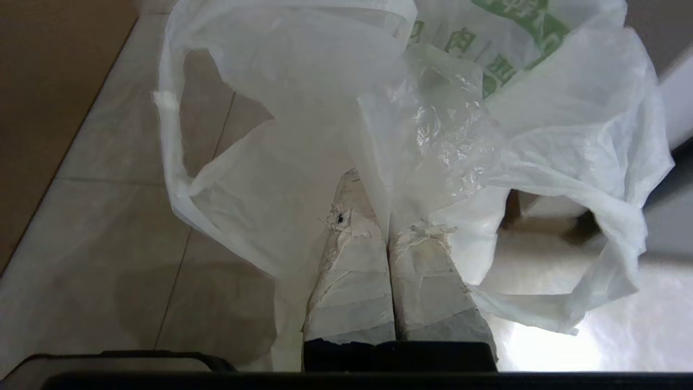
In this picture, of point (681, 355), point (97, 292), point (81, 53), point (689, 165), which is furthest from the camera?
point (81, 53)

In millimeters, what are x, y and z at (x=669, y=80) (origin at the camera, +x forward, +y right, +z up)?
(358, 340, 120)

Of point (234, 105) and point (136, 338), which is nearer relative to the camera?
point (136, 338)

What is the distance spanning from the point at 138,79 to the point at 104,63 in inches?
4.06

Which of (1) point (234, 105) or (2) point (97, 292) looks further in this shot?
(1) point (234, 105)

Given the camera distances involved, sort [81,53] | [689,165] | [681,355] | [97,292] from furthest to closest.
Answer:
[81,53]
[97,292]
[681,355]
[689,165]

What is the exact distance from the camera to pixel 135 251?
0.774m

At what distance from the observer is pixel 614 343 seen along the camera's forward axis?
62.6cm

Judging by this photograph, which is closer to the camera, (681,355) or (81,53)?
(681,355)

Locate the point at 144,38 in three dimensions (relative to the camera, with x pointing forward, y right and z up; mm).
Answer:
(1085, -631, 491)

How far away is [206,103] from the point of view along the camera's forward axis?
37.38 inches

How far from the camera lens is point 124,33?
107.0cm

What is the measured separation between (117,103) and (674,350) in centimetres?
139.2

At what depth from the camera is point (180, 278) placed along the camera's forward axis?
740mm

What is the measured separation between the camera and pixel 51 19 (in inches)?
33.07

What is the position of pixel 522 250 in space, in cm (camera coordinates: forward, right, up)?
(71.5, 36.5, -11.4)

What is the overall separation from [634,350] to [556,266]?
18.7cm

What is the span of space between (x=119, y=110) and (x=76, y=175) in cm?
21.2

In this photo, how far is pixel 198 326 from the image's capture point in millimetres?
694

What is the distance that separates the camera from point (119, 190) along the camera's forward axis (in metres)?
0.846

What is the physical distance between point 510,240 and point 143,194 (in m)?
0.848

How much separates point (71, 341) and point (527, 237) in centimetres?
95.7

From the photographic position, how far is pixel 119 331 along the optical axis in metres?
0.699
